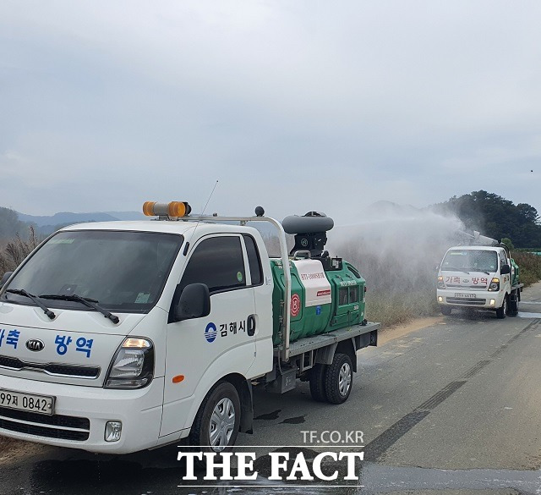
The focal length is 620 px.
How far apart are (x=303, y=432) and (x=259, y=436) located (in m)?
0.48

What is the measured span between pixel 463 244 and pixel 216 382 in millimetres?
15499

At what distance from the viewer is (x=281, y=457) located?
572 centimetres

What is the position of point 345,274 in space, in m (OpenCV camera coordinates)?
(0.96, 0.35, 8.00)

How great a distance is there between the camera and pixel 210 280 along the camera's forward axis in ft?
17.3

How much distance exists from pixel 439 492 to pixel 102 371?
2.81 meters

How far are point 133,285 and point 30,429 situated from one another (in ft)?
4.20

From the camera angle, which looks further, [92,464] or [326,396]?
[326,396]

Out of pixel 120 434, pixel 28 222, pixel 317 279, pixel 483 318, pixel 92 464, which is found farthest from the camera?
pixel 483 318

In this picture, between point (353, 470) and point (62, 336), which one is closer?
point (62, 336)

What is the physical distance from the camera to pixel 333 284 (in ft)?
24.5

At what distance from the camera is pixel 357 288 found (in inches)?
320

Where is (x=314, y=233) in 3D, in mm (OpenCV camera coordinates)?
(573, -175, 8023)

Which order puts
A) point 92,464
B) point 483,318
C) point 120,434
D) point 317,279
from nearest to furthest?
point 120,434 → point 92,464 → point 317,279 → point 483,318

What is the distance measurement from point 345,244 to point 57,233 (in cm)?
1944

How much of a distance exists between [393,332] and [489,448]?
8.24m

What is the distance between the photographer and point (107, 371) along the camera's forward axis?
4379 mm

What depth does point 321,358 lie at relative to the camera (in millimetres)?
7320

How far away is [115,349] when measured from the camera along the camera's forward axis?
4402mm

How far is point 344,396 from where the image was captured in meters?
7.71

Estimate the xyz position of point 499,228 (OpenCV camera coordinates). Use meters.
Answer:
(28.20, -2.40, 76.62)

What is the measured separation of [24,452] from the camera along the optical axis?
5.64 m

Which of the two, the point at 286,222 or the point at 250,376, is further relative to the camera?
the point at 286,222
